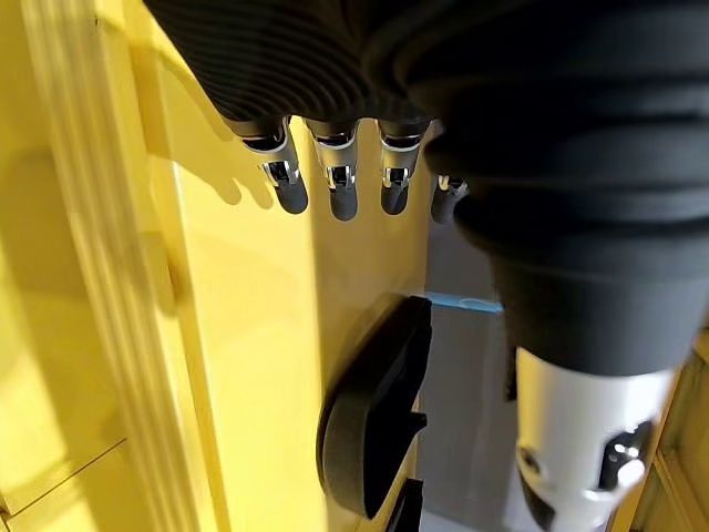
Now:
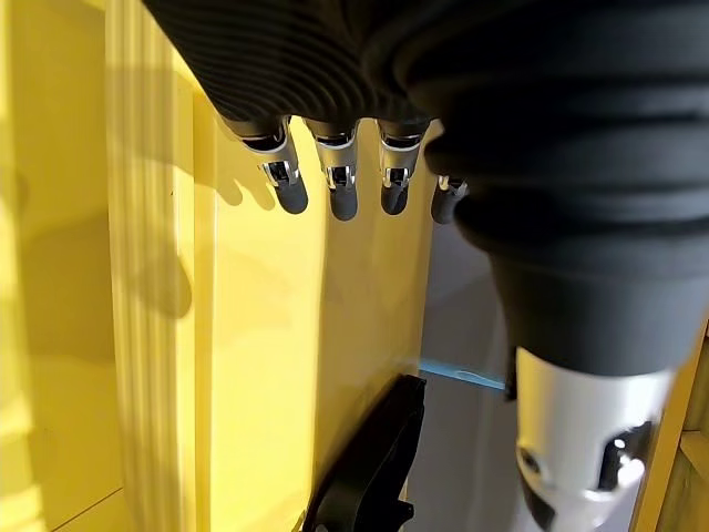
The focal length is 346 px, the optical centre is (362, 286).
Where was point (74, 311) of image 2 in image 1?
[52, 249]
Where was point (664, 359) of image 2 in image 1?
on the gripper
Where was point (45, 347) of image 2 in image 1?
[28, 288]
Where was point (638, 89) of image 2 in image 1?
on the gripper
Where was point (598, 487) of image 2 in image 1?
on the gripper
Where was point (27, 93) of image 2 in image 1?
out of view
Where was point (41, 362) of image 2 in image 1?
[27, 304]
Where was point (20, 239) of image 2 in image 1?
out of view
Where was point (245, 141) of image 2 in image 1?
on the gripper
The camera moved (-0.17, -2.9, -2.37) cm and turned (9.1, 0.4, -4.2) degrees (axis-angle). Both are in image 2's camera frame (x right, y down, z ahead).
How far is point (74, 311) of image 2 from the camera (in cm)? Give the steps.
Match in image 1: (52, 249)
Lens distortion: small
Corrected for the turn = (52, 249) rotated by (-9.1, -0.4, 4.2) degrees = (52, 281)
Parallax in y = 281 − 311 = -30 px
Pixels from centre = 281 − 286 = -5 px
Depth = (focal length × move down − pixels from centre × move ahead) / parallax = (346 × (-2.9) − (-5) × (-2.37)) / (-30) = (-1003.4 − 11.85) / (-30) = -1015.25 / (-30) = 33.8 cm
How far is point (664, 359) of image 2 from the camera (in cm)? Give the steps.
Match in image 1: it moves with the camera, so can't triangulate
Depth ≈ 5.2 cm
